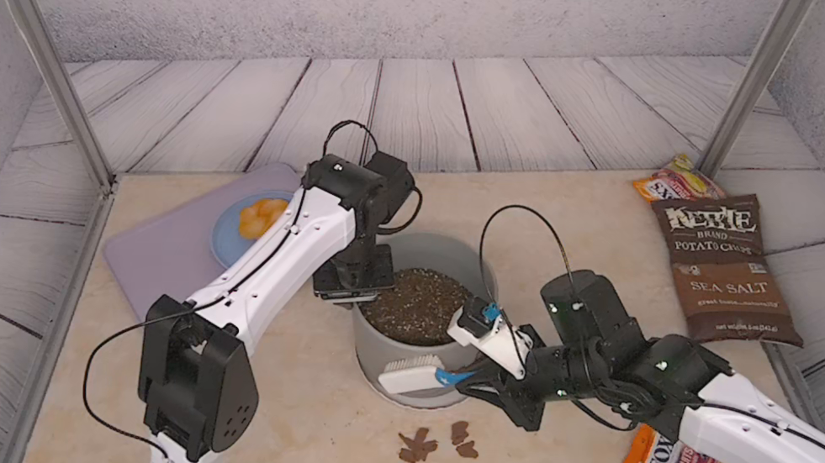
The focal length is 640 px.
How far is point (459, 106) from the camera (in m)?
1.153
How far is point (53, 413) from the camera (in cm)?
93.5
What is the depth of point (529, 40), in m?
1.048
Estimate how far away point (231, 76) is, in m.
1.107
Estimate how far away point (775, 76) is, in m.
1.063
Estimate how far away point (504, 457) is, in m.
0.880
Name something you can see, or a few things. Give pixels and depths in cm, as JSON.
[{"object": "purple cutting board", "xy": [157, 257], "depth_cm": 112.4}, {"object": "brown Kettle chips bag", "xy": [725, 287], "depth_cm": 103.4}, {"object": "orange Fox's candy bag", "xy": [681, 181], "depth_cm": 117.7}]
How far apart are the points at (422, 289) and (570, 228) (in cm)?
36.2
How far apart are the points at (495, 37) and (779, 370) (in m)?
0.687
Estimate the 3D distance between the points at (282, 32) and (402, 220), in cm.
45.3
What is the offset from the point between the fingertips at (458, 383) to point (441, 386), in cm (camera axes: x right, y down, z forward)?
-1.8, 0.8, 1.7
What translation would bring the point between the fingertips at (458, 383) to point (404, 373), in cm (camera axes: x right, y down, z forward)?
-6.1, 0.2, 5.9
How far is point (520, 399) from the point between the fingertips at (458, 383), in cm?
10.6
